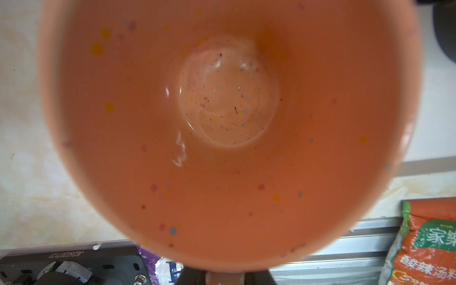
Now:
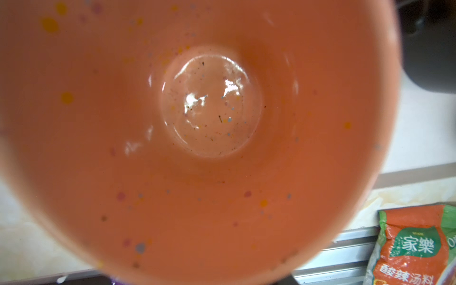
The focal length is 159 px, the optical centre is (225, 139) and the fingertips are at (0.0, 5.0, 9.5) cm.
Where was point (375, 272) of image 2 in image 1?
[394, 263]
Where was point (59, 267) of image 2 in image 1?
[95, 236]
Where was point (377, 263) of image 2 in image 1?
[398, 254]
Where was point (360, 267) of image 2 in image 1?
[379, 257]
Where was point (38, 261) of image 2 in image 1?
[78, 230]
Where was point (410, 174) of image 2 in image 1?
[442, 162]
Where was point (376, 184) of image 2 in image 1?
[399, 173]
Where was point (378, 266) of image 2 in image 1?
[399, 256]
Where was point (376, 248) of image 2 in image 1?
[397, 239]
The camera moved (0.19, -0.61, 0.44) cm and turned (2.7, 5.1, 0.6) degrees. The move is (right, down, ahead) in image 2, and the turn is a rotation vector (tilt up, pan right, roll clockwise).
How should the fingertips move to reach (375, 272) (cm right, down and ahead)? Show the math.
Same point in image 1: (394, 263)
Lens distortion: small
Without the rotation = (394, 263) rotated by (-2.7, -5.1, -0.6) degrees = (373, 262)
Parallax in y = 262 - 272 = -10 px
Pixels from centre = 262 - 139 = 123 px
Depth = (focal length * move down - pixels from centre * move ahead) / parallax = (159 * (-0.61) - 123 * 0.44) / (-10) = (-96.99 - 54.12) / (-10) = -151.11 / (-10) = 15.1 cm
Right of the camera ≈ 14.3 cm
Down from the camera ≈ 11.8 cm
From the fingertips = (right, down, depth) - fingertips = (14.3, 11.8, 15.1) - (0.0, 5.0, 9.5) = (14.3, 6.8, 5.6) cm
Is that point where the fingertips would close? no
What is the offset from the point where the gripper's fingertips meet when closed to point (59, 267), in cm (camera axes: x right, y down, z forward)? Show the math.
Same point in image 1: (95, 236)
Lens distortion: small
Without the rotation = (95, 236) rotated by (-2.7, -5.1, -0.6) degrees = (66, 257)
Parallax in y = 257 - 267 = -10 px
Pixels from centre = 257 - 139 = 118 px
Depth = (focal length * move down - pixels from centre * move ahead) / parallax = (159 * (-0.61) - 118 * 0.44) / (-10) = (-96.99 - 51.92) / (-10) = -148.91 / (-10) = 14.9 cm
Right of the camera ≈ -15.5 cm
Down from the camera ≈ 11.2 cm
From the fingertips = (right, down, depth) - fingertips = (-15.5, 11.2, 14.9) - (0.0, 5.0, 9.5) = (-15.5, 6.2, 5.4) cm
Is that point where the fingertips would close? no
